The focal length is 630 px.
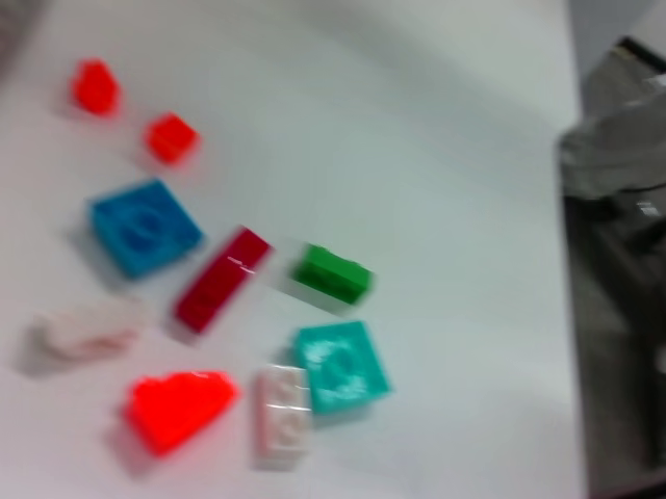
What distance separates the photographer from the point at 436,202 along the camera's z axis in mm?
339

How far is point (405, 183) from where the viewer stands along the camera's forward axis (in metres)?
0.336

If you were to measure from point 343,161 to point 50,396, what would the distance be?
0.181 meters

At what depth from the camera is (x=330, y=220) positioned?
299 mm

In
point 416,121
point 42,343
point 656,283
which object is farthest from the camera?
point 656,283

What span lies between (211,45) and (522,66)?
0.799 ft

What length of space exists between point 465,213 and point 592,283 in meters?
1.287

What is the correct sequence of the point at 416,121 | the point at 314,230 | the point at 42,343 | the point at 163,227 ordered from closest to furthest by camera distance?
the point at 42,343
the point at 163,227
the point at 314,230
the point at 416,121

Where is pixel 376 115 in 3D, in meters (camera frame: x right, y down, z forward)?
(0.028, -0.078, 0.358)

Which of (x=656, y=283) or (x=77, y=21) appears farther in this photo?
(x=656, y=283)

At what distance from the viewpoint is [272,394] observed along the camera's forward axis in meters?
0.228

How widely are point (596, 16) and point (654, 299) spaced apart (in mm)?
835

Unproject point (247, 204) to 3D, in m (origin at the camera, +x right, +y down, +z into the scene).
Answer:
(-0.036, -0.022, 0.283)

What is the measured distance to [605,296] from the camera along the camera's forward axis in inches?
58.83

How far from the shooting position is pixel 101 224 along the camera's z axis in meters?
0.234

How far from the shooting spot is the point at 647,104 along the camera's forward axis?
136.1 cm

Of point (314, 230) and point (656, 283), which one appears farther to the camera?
point (656, 283)

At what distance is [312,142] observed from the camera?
12.73 inches

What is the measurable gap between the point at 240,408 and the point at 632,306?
1427 millimetres

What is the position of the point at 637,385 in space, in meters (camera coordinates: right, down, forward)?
(0.665, 0.282, 1.369)

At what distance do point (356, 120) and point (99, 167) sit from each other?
14.5cm

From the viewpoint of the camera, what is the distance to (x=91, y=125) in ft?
0.887

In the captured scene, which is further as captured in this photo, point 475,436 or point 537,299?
point 537,299
